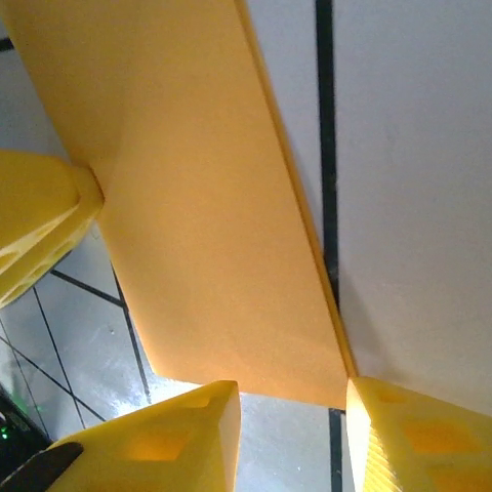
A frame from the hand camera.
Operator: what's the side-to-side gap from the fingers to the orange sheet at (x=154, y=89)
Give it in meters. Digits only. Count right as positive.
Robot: -0.037
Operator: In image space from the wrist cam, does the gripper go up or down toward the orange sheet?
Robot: up
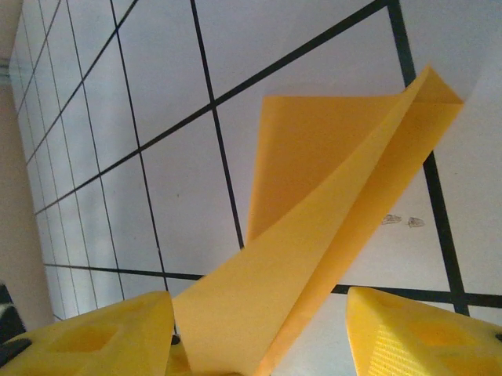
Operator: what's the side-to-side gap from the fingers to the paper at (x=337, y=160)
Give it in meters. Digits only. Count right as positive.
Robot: 0.031
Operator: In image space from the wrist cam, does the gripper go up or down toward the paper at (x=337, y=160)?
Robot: up
